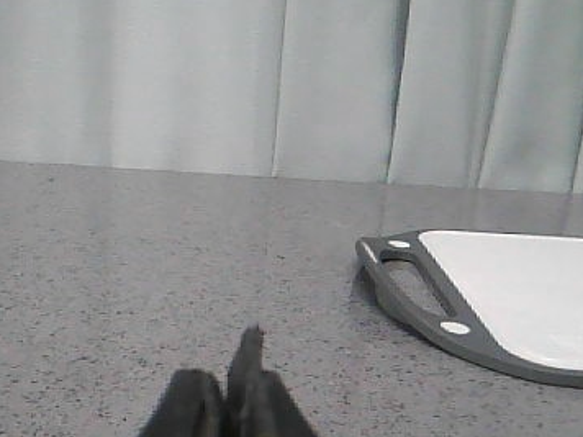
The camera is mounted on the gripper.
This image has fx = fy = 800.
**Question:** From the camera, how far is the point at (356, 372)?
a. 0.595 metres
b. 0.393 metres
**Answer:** b

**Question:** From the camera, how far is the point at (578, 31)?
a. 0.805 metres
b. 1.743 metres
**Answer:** a

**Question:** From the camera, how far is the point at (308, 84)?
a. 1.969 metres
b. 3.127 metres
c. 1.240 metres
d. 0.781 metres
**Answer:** d

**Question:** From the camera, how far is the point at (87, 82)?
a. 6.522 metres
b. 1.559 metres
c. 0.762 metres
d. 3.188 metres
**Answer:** c

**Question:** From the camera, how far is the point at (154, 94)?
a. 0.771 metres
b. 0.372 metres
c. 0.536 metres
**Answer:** a

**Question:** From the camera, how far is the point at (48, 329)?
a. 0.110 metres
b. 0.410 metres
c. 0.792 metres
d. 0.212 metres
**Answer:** b

